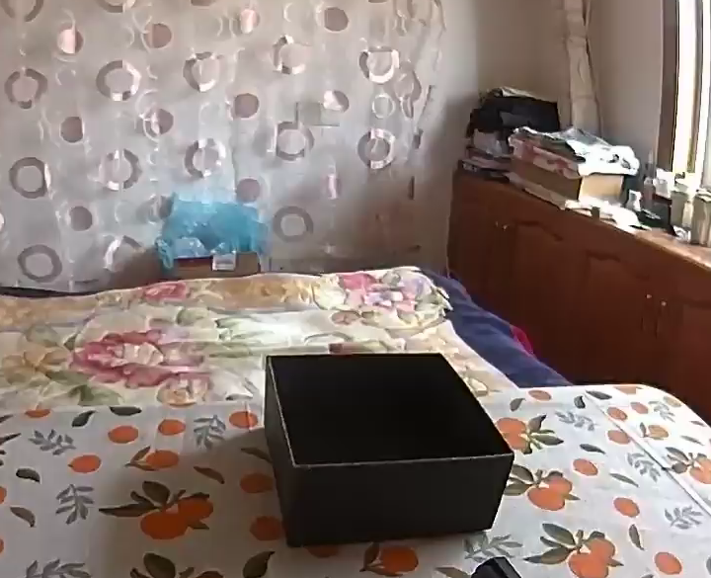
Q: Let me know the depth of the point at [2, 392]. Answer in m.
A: 0.958
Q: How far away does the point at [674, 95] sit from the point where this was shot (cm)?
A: 183.6
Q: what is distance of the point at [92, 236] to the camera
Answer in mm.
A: 2017
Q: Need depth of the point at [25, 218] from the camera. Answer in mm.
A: 1895
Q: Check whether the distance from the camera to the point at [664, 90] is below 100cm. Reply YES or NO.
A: NO
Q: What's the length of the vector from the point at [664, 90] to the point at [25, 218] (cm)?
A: 227.9
